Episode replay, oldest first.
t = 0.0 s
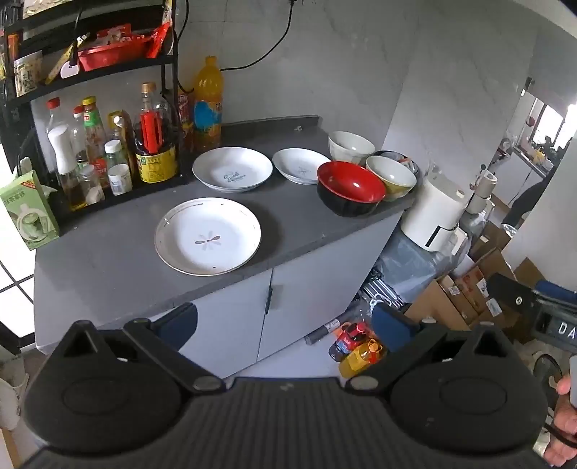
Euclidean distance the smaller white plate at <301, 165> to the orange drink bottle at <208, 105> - 313 mm
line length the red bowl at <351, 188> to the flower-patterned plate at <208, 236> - 372 mm
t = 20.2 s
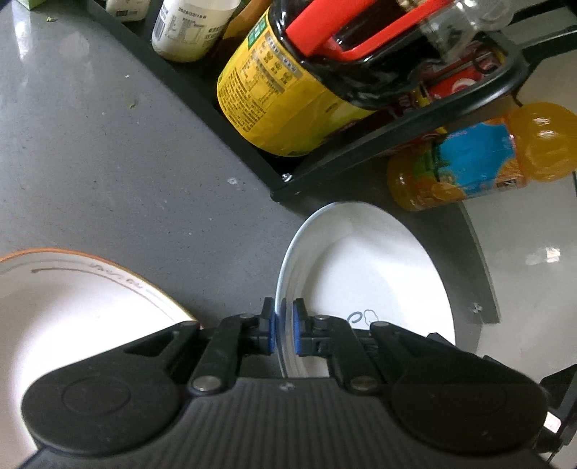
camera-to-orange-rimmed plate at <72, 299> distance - 114 mm
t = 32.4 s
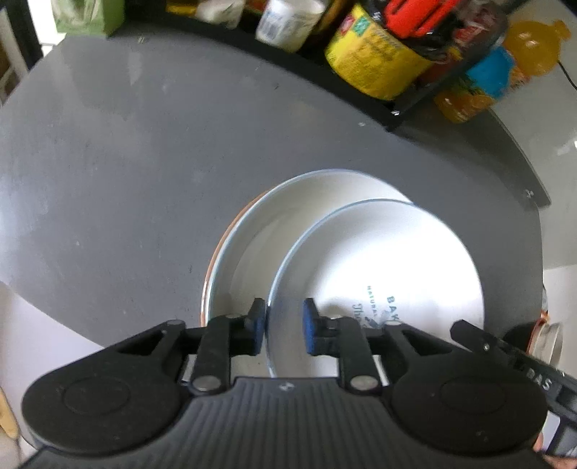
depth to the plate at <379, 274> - 188 mm
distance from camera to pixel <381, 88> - 233 mm
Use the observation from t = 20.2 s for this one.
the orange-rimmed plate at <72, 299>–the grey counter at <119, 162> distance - 94 mm
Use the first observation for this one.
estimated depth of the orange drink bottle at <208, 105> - 639 mm
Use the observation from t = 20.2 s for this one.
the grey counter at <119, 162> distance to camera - 153 mm
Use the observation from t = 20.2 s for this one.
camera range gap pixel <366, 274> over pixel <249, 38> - 81 mm
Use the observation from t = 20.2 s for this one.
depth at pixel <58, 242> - 125 mm
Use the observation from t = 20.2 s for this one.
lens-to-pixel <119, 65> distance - 153 mm
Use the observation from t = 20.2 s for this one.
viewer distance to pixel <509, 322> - 457 mm
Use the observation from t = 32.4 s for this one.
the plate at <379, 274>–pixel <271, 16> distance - 258 mm
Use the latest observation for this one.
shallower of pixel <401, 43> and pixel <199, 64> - Pixel <401, 43>
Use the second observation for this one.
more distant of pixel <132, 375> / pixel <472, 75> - Pixel <472, 75>
